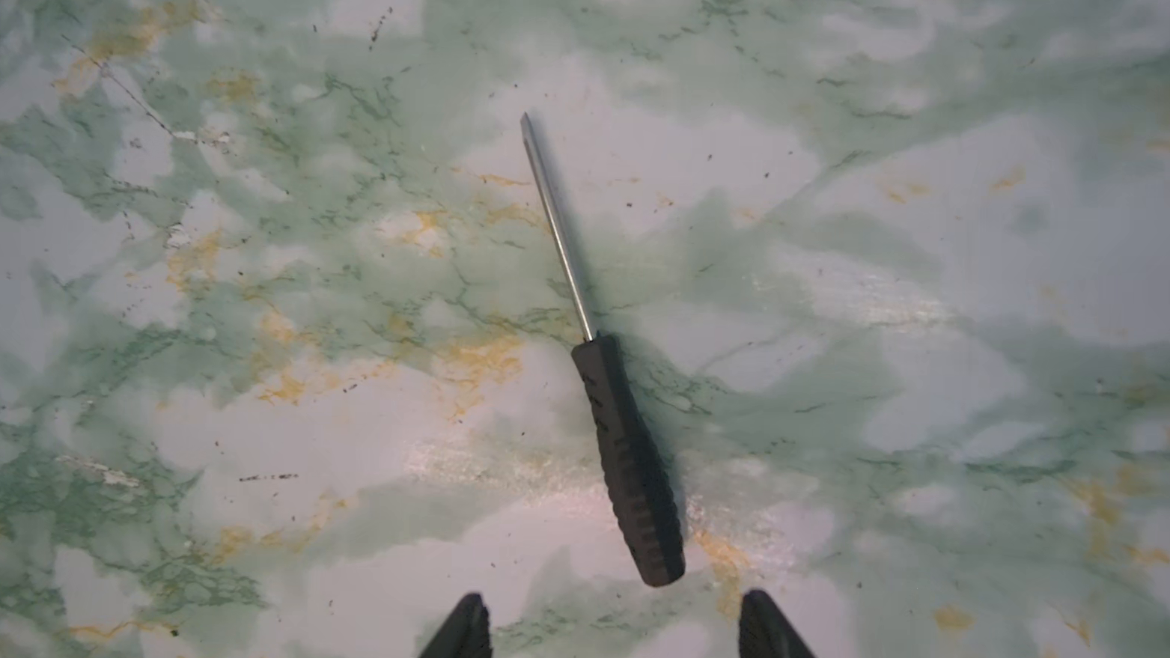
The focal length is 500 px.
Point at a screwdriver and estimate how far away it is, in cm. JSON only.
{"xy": [643, 503], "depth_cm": 15.5}
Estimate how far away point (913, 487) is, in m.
0.154
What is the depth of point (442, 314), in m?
0.178
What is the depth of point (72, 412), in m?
0.215
